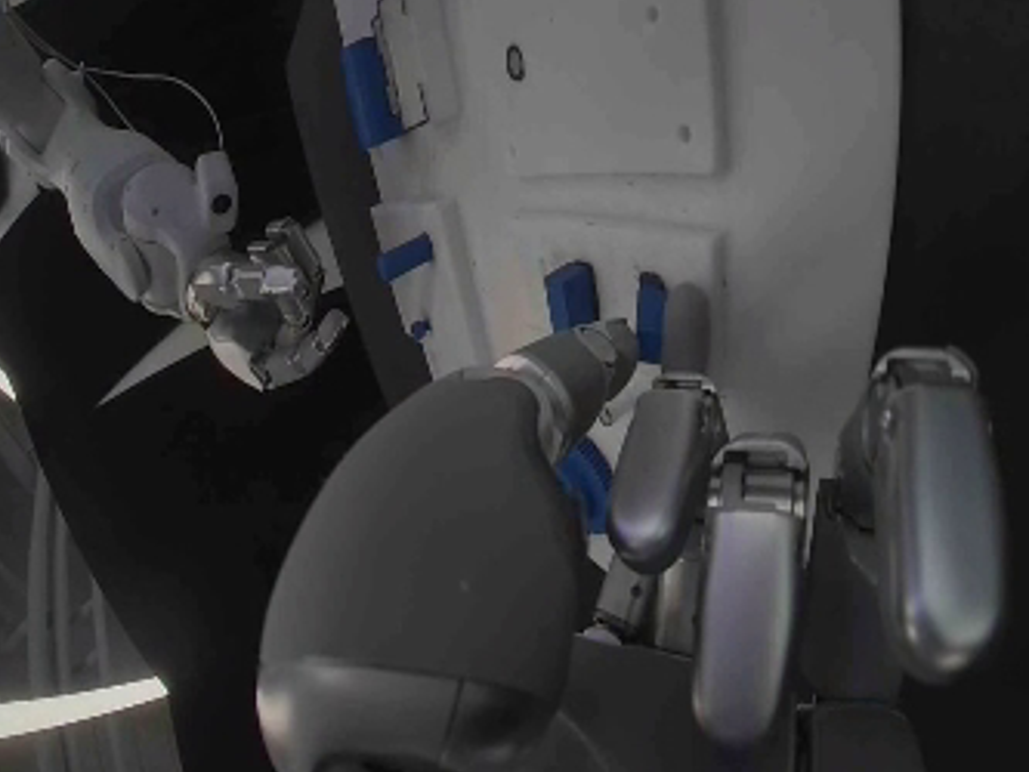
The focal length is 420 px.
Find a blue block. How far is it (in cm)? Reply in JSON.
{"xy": [366, 78], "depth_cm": 22.7}
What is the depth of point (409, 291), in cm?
32.9
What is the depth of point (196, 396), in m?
1.014
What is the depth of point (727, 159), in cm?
11.6
